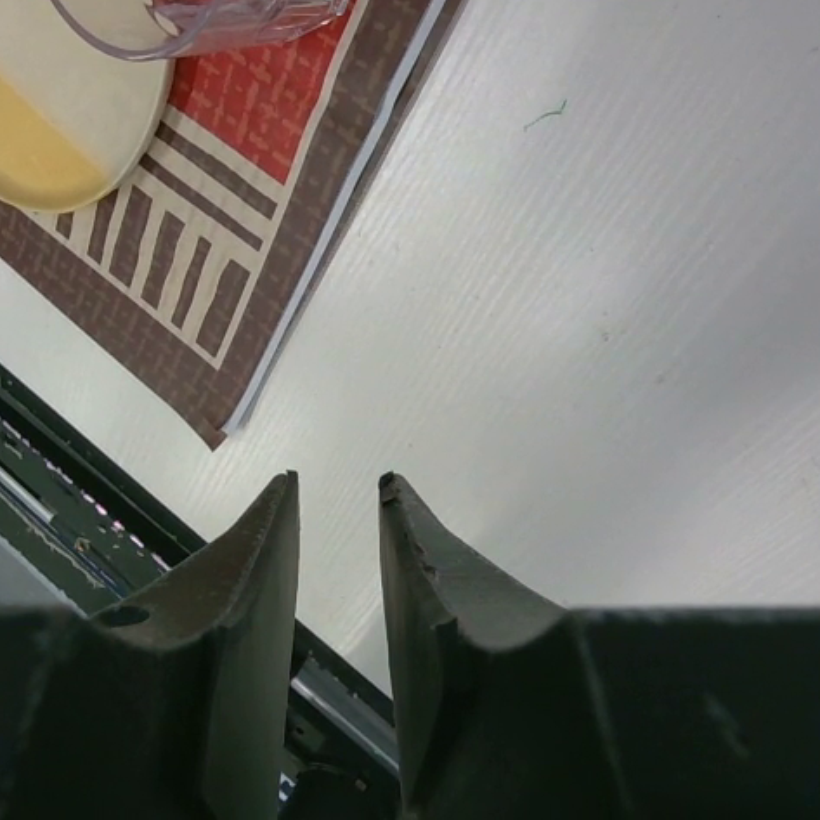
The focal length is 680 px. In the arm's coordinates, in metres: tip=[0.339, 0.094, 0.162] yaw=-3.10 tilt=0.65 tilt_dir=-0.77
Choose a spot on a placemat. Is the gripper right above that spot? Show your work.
Placemat: at (186, 273)
Spot straight below the gripper: (513, 307)
Offset right in the picture ~ -0.167 m
Offset up in the picture ~ -0.006 m (measured in the arm's xy plane; from this camera angle, the point appears above the landing spot)
Picture right, in the arm's axes = (cos(yaw), sin(yaw)) = (cos(-3.10), sin(-3.10)) = (-0.999, -0.042)
Picture up, in the arm's axes = (-sin(yaw), cos(yaw)) = (0.042, -0.999)
Move = offset right * picture right + offset up * picture up = -0.167 * (-0.999, -0.042) + (-0.006) * (0.042, -0.999) = (0.167, 0.013) m
Goal = tip + move = (0.339, 0.094) + (0.167, 0.013) = (0.506, 0.107) m
Distance to move = sqrt(0.167**2 + 0.013**2) = 0.168 m
Lined up (within 0.02 m)? 0.168 >= 0.02, so no
